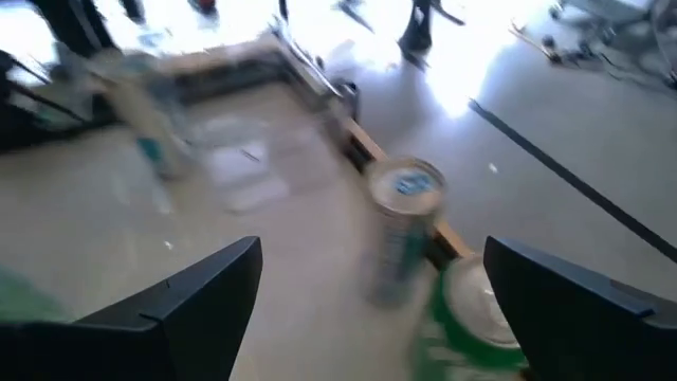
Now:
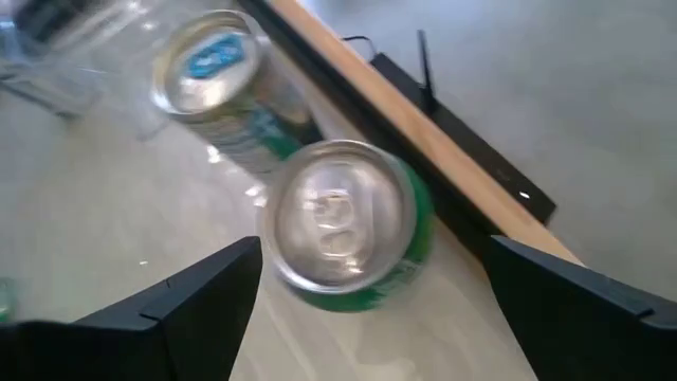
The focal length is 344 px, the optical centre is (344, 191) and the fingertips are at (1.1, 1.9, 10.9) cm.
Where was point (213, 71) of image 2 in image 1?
[410, 193]
